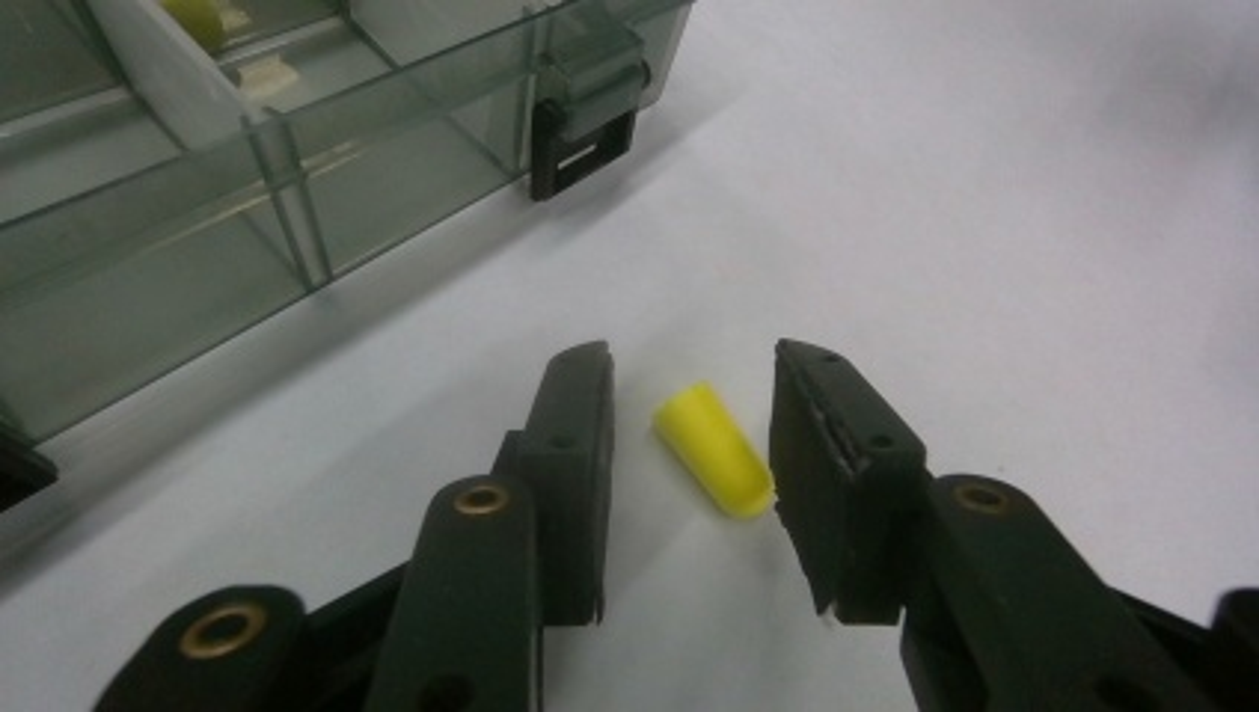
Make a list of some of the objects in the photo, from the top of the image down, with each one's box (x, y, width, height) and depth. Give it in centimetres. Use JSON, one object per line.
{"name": "clear plastic box", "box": [0, 0, 689, 442], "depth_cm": 7.9}
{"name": "yellow foam earplug", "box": [653, 383, 119, 136], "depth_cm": 11.3}

